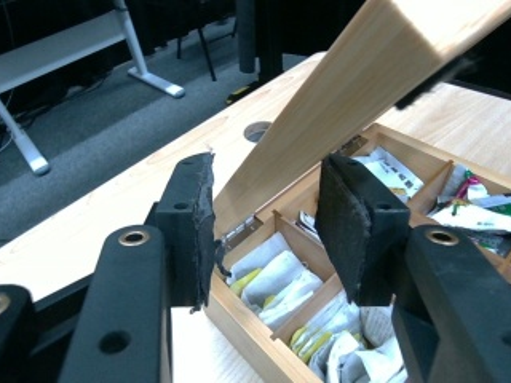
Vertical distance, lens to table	0.28 m
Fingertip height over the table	0.20 m
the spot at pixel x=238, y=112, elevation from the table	0.00 m
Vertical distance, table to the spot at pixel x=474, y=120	0.00 m
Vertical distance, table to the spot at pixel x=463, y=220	0.06 m
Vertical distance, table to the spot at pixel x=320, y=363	0.05 m
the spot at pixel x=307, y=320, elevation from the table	0.06 m
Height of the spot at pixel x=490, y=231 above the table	0.07 m
